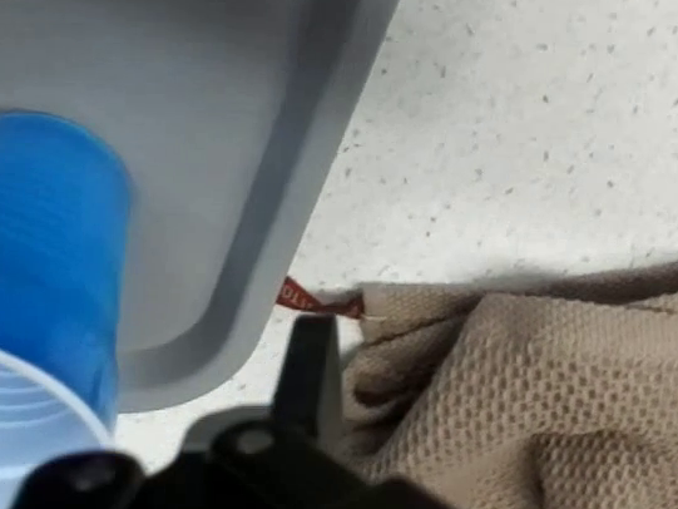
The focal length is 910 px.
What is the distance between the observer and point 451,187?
32.5 centimetres

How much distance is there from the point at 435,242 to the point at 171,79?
112mm

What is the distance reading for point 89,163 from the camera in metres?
0.294

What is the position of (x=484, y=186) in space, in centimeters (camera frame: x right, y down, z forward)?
(5.2, -2.5, 32.5)

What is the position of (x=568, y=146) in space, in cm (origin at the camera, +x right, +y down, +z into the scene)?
(8.1, -3.8, 31.5)

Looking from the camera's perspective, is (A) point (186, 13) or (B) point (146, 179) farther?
(B) point (146, 179)

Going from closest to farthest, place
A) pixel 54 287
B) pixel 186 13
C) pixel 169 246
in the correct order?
pixel 54 287, pixel 186 13, pixel 169 246

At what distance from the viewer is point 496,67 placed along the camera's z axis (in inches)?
11.69

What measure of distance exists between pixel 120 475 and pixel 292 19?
0.662 ft

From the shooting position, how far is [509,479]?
400 mm

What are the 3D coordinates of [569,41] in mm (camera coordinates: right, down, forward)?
(75, -69, 291)

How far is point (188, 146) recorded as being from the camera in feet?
1.021

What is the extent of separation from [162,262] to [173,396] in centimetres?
5.7

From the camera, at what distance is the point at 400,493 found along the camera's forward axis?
3.71 inches

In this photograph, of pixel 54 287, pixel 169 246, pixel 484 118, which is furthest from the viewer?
pixel 169 246

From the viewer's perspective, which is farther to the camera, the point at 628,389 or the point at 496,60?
the point at 628,389

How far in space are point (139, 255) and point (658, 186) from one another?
0.190 metres

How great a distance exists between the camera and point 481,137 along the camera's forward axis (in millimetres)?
313

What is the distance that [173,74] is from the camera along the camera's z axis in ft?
0.969

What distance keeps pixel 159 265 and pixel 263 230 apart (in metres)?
0.047

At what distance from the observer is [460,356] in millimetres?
334

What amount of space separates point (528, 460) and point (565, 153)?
0.146 m

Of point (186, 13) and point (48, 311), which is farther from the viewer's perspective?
point (186, 13)
